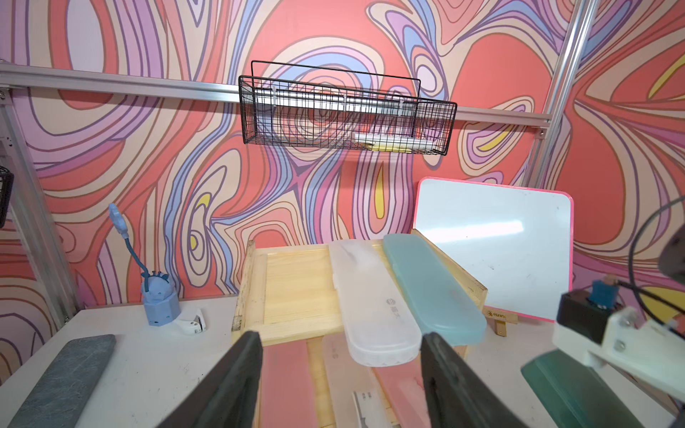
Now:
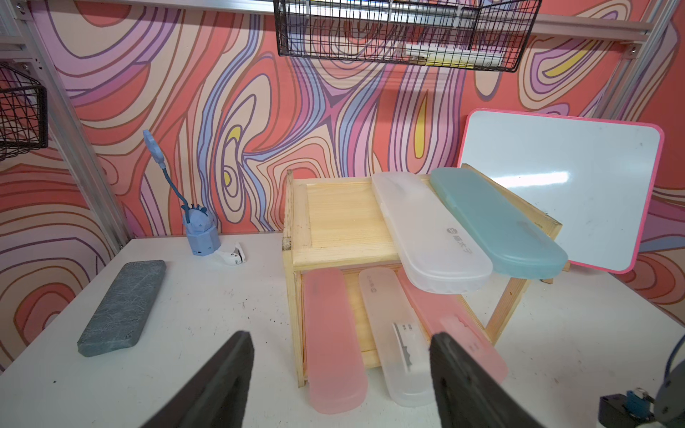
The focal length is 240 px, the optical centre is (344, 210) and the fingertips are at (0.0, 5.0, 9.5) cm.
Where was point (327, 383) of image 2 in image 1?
out of view
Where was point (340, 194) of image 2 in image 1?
[298, 263]
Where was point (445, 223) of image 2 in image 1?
[386, 294]
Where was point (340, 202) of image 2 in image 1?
[297, 272]
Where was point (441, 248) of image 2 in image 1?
[379, 321]
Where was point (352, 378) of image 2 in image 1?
out of view
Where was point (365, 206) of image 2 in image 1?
[321, 275]
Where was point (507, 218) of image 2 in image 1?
[441, 285]
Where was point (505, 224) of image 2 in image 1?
[439, 292]
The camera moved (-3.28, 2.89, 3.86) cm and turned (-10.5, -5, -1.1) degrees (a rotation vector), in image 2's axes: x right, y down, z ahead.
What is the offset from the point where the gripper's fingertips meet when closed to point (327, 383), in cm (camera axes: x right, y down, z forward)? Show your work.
In image 1: out of view, so can't triangulate
Depth ≈ 30.6 cm
Right of the camera ≈ -2.1 cm
Down from the camera ≈ 20.7 cm
From the fingertips = (right, down, depth) - fingertips = (-2.1, 20.7, 30.6) - (0.0, 5.0, 9.5) = (-2.1, 15.7, 21.1) cm
Would the fingertips close on that exact spot? no
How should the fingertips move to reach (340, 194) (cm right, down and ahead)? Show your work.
In image 1: (298, 263)
Lens distortion: small, but non-square pixels can throw off triangulation
Depth ≈ 34.9 cm
Right of the camera = (x - centre x) * depth / focal length = (340 - 344) * 34.9 / 240 = -0.6 cm
Down from the camera = (y - centre y) * depth / focal length = (194 - 210) * 34.9 / 240 = -2.3 cm
From the fingertips = (right, down, depth) - fingertips = (-0.6, -2.3, 34.9) - (0.0, 5.0, 9.5) = (-0.6, -7.3, 25.4) cm
Would the fingertips close on that exact spot? no
